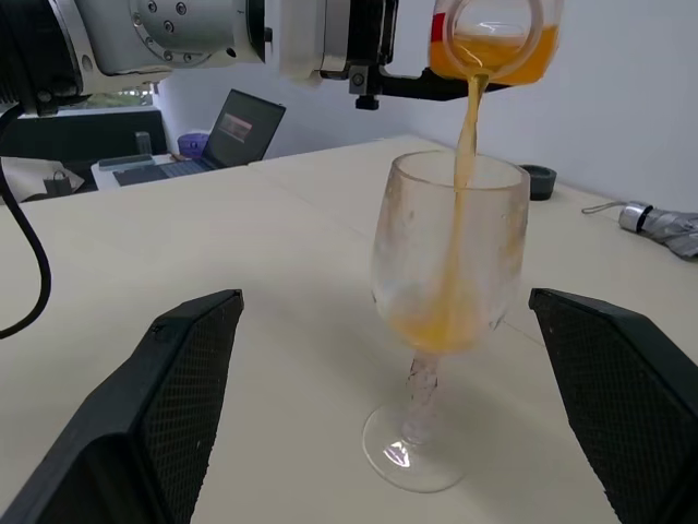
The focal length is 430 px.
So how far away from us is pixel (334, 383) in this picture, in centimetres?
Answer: 30.1
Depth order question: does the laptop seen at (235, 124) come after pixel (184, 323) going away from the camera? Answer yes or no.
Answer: Yes.
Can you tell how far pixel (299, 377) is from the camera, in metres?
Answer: 0.305
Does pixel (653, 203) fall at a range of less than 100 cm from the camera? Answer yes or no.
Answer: Yes.
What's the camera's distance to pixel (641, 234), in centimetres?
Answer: 51.3
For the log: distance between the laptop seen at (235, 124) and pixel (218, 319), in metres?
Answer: 0.967
